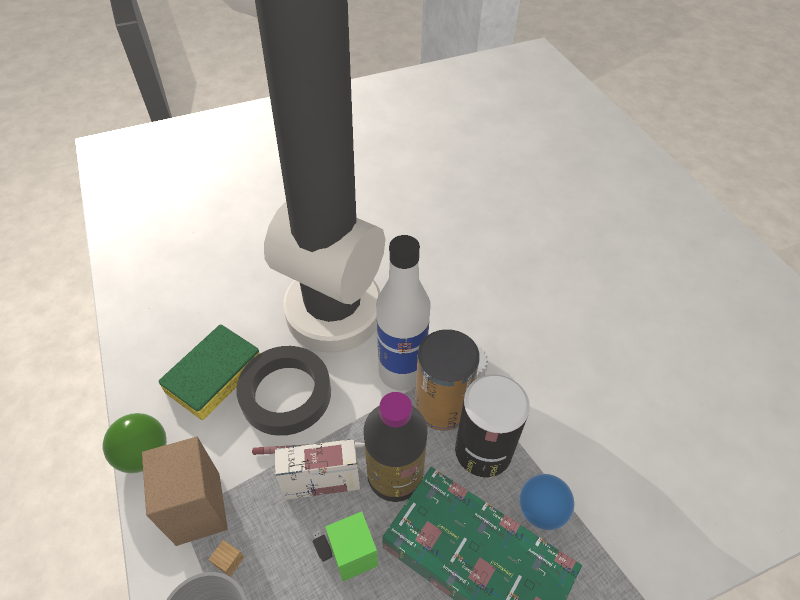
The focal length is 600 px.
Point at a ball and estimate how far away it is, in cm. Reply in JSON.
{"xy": [546, 502], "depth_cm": 60.5}
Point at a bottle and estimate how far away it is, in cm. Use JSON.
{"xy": [401, 316], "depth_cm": 63.3}
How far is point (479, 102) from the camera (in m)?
1.132
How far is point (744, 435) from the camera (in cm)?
71.4
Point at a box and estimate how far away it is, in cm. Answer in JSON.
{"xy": [183, 491], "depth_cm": 56.5}
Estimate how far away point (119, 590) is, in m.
1.256
